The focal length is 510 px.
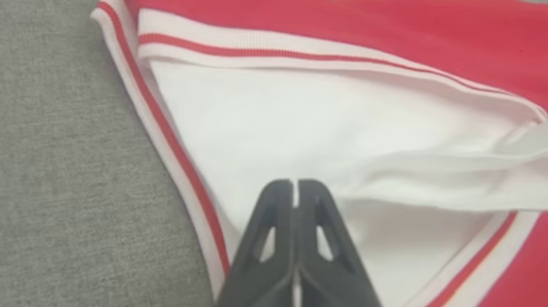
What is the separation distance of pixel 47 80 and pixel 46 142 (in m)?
0.025

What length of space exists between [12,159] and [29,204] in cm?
1.6

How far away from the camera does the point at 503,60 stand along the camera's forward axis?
0.779 ft

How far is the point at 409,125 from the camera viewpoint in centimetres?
19.3

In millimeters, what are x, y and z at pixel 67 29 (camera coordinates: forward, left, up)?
(189, 75, 45)

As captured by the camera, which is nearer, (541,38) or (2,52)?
(2,52)

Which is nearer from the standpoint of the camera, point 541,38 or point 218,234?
point 218,234

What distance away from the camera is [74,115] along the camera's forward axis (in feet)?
0.553

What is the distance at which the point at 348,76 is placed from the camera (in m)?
0.197

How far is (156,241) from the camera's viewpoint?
15.3 centimetres

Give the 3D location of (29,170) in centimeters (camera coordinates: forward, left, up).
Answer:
(15.4, 7.2, -0.5)

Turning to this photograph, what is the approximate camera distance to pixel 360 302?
0.247ft

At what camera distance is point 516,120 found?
206mm

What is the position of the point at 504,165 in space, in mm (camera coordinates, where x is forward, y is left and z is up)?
(174, -81, -4)

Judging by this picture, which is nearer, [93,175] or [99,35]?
[93,175]

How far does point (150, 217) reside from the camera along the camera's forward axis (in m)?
0.157

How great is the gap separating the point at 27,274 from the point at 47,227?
1.4 centimetres

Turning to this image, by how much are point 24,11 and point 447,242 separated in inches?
6.81

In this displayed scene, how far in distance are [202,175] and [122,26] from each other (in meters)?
0.064

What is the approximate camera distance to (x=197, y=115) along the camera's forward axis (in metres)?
0.174

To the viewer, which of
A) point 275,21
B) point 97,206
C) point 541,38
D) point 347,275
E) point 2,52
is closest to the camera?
point 347,275

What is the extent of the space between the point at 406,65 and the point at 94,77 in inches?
4.65

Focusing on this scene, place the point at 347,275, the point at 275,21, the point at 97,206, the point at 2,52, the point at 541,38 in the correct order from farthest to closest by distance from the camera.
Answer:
the point at 541,38
the point at 275,21
the point at 2,52
the point at 97,206
the point at 347,275
